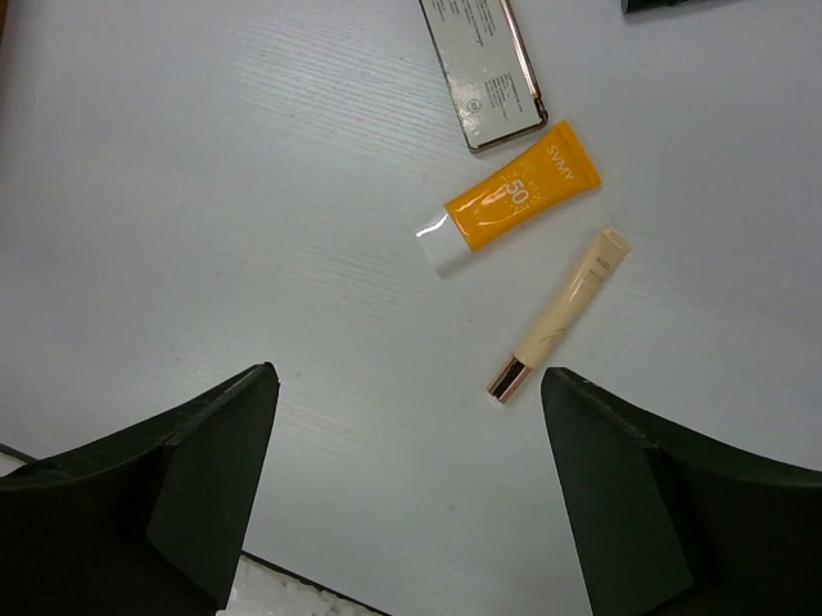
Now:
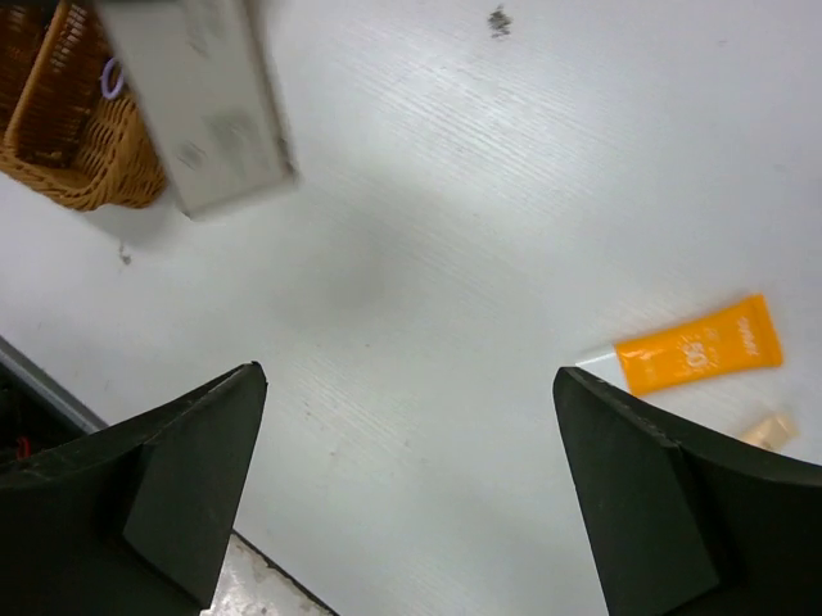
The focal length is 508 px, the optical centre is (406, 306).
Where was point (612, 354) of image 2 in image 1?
[445, 216]
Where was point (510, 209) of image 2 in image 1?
[322, 100]
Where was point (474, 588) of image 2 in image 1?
[376, 488]
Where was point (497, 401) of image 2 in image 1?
[353, 293]
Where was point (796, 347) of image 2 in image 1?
[610, 165]
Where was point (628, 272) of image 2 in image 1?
[445, 133]
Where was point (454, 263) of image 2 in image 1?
[280, 168]
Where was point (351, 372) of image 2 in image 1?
[207, 305]
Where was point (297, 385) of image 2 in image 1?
[157, 334]
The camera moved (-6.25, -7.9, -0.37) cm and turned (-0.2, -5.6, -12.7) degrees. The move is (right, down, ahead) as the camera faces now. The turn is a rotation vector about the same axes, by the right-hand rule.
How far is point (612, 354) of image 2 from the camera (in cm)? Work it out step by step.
Same point in image 1: (445, 216)
Lens distortion: small
With the camera's turn undone = (445, 216) rotated by (0.2, 5.6, 12.7) degrees = (515, 229)
Parallax in y = 229 - 354 = -125 px
Pixels from centre = 229 - 306 = -77 px
Depth = (focal length × move down - pixels from centre × move ahead) / parallax = (508 × (-7.9) - (-77) × (-0.37)) / (-125) = (-4013.2 - 28.49) / (-125) = -4041.69 / (-125) = 32.3 cm
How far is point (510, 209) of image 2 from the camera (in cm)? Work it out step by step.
Same point in image 1: (322, 100)
Lens distortion: small
With the camera's turn undone = (322, 100) rotated by (0.2, 5.6, 12.7) degrees = (419, 91)
Parallax in y = 91 - 209 = -118 px
Pixels from centre = 91 - 306 = -215 px
Depth = (focal length × move down - pixels from centre × move ahead) / parallax = (508 × (-7.9) - (-215) × (-0.37)) / (-118) = (-4013.2 - 79.55) / (-118) = -4092.75 / (-118) = 34.7 cm
